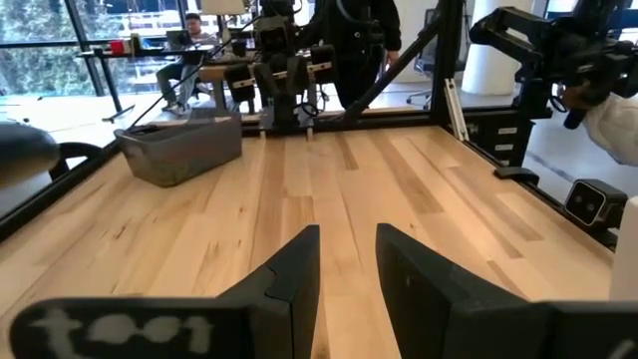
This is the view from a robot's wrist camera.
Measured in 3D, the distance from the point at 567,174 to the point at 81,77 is 223.2 inches.
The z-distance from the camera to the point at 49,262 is 14.7 inches.
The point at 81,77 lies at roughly 170.9 inches from the camera.
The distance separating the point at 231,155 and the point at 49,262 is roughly 12.3 inches.
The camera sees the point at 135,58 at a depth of 151.8 inches.
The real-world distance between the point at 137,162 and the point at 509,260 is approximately 22.2 inches.
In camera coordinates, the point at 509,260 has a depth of 13.6 inches.
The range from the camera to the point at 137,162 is 21.4 inches.
